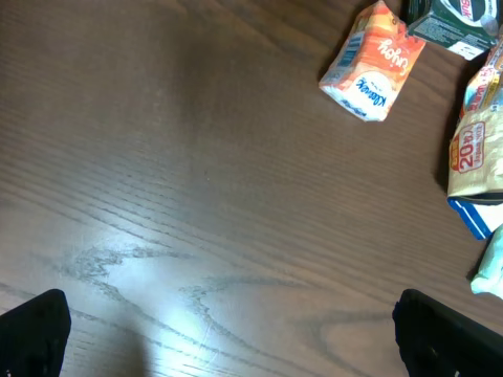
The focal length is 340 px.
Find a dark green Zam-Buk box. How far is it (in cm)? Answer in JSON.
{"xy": [455, 24], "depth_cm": 23.7}
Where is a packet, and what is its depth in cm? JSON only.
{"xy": [365, 78], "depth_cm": 24.4}
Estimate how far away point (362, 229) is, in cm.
30.2
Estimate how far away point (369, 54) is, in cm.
24.2
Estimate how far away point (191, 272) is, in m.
0.289
